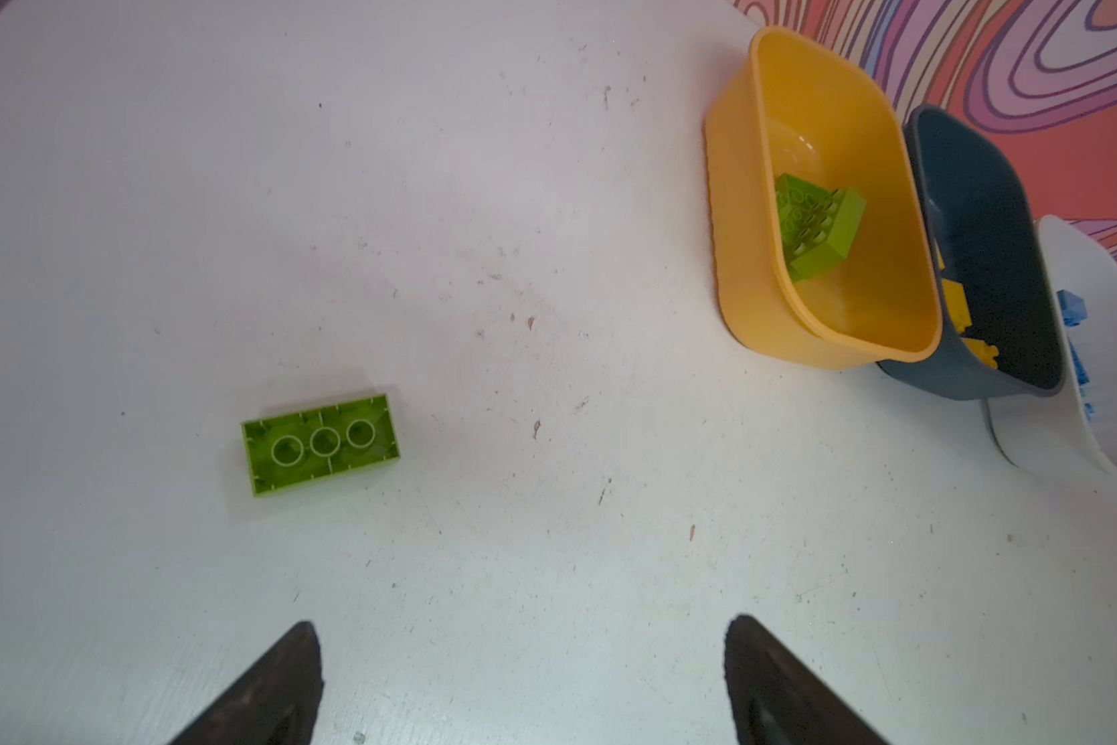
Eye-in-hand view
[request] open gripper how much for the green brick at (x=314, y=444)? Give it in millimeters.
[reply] 30 millimeters
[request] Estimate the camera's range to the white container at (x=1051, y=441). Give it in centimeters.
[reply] 39.3 centimeters
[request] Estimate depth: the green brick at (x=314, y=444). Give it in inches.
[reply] 8.3 inches
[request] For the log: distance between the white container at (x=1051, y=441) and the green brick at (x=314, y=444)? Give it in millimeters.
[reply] 593 millimeters
